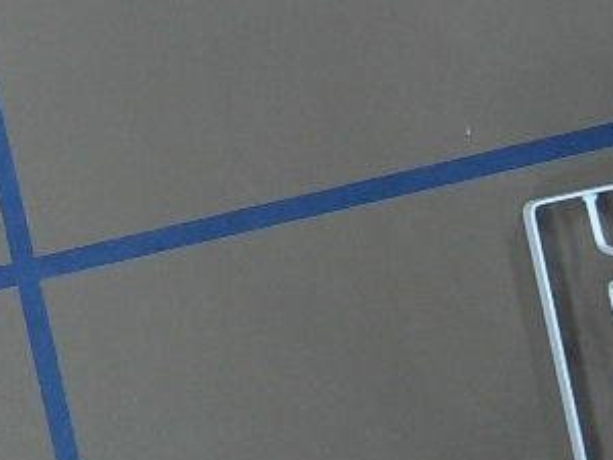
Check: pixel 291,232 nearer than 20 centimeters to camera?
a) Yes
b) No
b

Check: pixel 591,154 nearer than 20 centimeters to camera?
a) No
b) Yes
a

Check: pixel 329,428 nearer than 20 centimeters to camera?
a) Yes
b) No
b

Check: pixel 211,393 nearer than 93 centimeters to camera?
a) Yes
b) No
a

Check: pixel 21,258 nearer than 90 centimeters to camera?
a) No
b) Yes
b

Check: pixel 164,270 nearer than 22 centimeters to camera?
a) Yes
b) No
b

